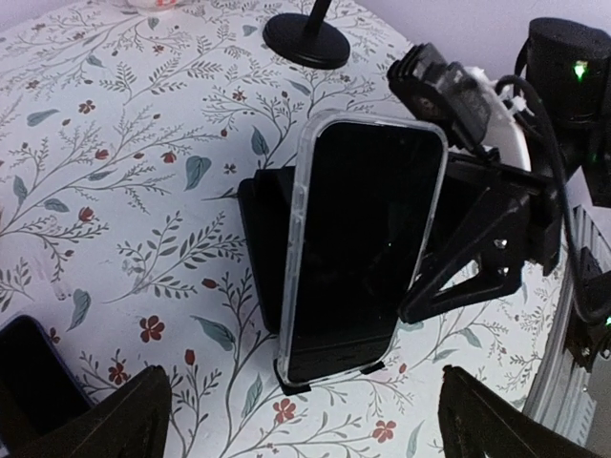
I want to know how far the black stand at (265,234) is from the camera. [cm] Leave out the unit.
21.6
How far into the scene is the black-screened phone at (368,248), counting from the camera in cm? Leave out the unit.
14.4
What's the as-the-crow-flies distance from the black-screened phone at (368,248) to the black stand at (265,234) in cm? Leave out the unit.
9.0
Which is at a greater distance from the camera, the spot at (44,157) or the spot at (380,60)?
spot at (380,60)
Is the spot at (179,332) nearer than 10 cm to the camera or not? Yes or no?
no
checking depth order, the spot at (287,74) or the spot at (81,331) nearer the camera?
spot at (81,331)
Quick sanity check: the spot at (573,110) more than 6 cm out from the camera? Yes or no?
yes
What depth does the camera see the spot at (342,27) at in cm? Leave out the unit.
42.2
